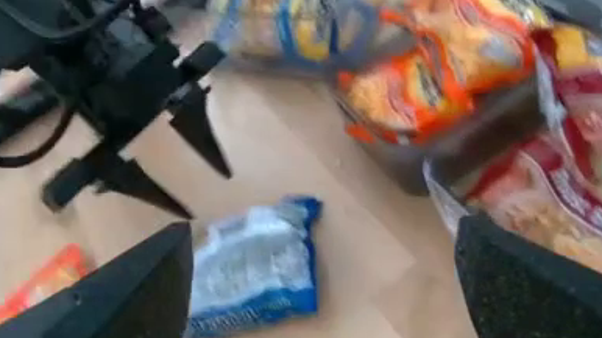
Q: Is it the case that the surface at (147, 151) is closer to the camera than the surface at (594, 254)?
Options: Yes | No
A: No
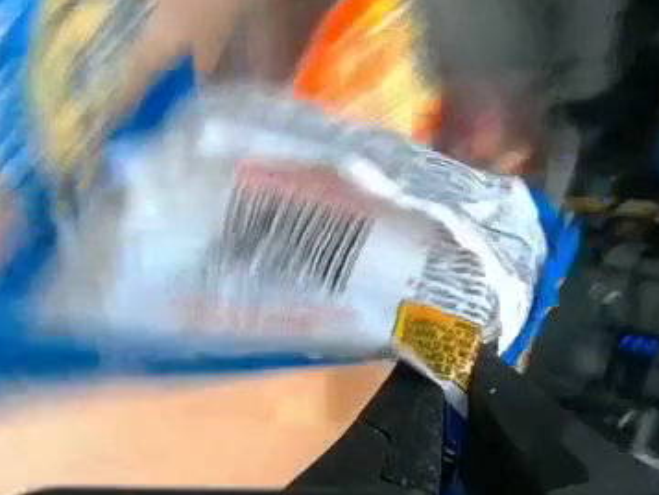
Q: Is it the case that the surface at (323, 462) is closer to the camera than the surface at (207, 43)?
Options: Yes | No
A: Yes
